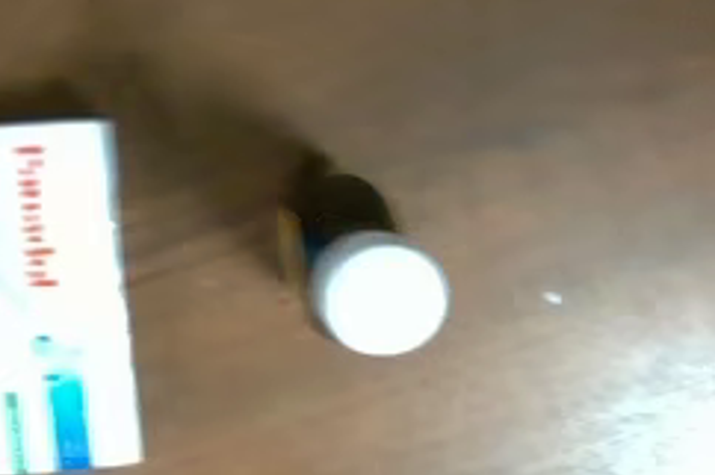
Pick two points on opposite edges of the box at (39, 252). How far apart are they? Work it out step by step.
Actual span ≈ 11.9 cm
Opposite edges: (25, 126), (65, 469)
Span in pixels = √((65 - 25)² + (469 - 126)²) = 345 px
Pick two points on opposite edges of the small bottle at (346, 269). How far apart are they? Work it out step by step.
Actual span ≈ 2.9 cm
Opposite edges: (308, 301), (395, 230)
Span in pixels = √((395 - 308)² + (301 - 230)²) = 112 px
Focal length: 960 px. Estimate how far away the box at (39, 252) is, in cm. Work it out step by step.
Distance from the camera = focal length · actual span / span in pixels = 960 · 11.9 / 345 = 33.1 cm
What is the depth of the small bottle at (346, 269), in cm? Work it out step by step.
Distance from the camera = focal length · actual span / span in pixels = 960 · 2.9 / 112 = 24.9 cm
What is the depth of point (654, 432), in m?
0.382
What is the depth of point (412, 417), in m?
0.372
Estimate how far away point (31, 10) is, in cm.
33.0
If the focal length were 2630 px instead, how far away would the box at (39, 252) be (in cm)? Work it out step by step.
Distance from the camera = focal length · actual span / span in pixels = 2630 · 11.9 / 345 = 90.7 cm
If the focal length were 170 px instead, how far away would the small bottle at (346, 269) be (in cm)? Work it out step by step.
Distance from the camera = focal length · actual span / span in pixels = 170 · 2.9 / 112 = 4.4 cm
